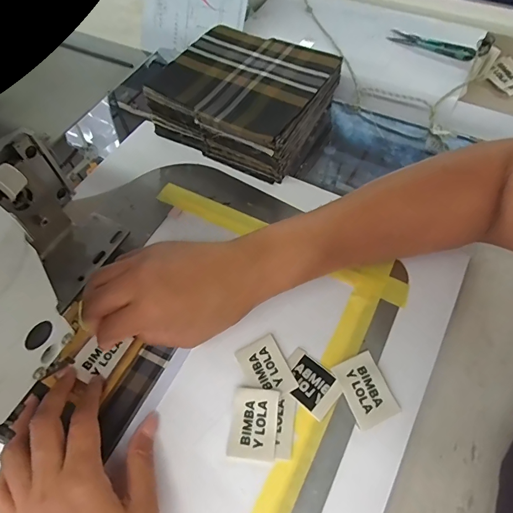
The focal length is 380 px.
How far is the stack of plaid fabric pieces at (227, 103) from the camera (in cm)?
43.5
